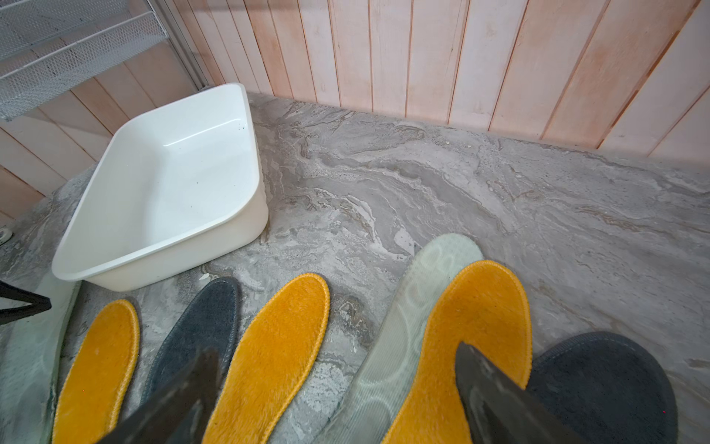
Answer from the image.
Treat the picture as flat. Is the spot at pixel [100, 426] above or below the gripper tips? In the picture, the spot at pixel [100, 426] is below the gripper tips.
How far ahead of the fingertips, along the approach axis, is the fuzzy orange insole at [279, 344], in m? About 0.104 m, forward only.
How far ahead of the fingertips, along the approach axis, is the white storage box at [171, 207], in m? About 0.302 m, forward only.
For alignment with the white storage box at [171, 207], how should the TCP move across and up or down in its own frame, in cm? To line the gripper up with the white storage box at [171, 207] in its own frame, it should move 27.6 cm left and 7.5 cm down.
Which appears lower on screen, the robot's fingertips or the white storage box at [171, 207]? The robot's fingertips are lower in the shot.
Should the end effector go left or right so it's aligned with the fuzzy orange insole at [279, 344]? Pretty sure it's left.
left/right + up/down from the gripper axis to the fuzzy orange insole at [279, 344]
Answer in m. It's 0.061 m left and 0.124 m down in the gripper's frame.
